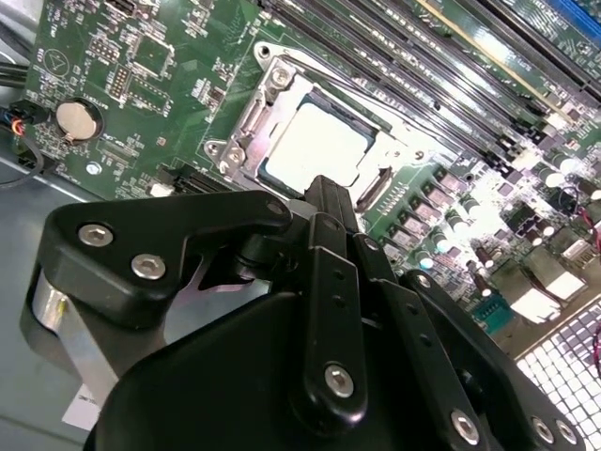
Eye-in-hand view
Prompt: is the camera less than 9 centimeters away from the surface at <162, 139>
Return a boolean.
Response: False

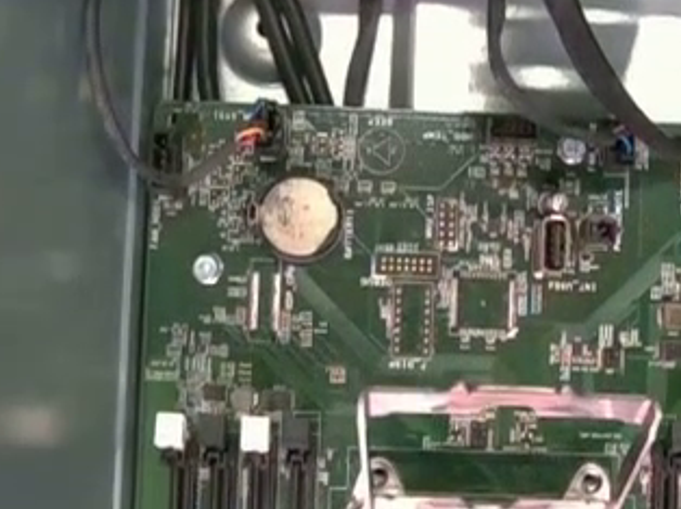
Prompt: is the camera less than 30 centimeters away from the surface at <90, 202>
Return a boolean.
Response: True

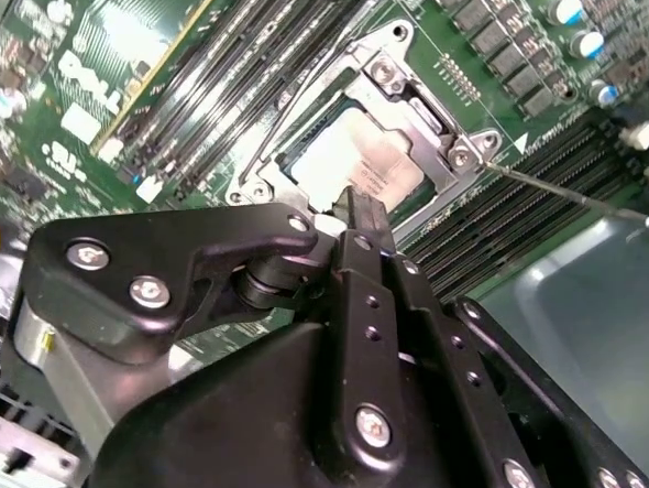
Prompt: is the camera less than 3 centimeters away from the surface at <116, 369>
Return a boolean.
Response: False

